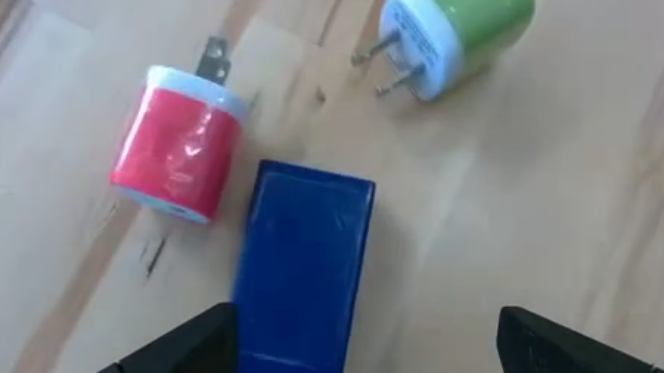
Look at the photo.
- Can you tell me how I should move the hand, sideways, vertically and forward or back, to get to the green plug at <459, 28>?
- Right: 0.026 m / up: 0.068 m / forward: 0.047 m
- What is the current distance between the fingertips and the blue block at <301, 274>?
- Approximately 0.030 m
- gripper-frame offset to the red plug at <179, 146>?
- Left: 0.048 m / up: 0.039 m / forward: 0.027 m
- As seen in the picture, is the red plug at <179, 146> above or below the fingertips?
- Above
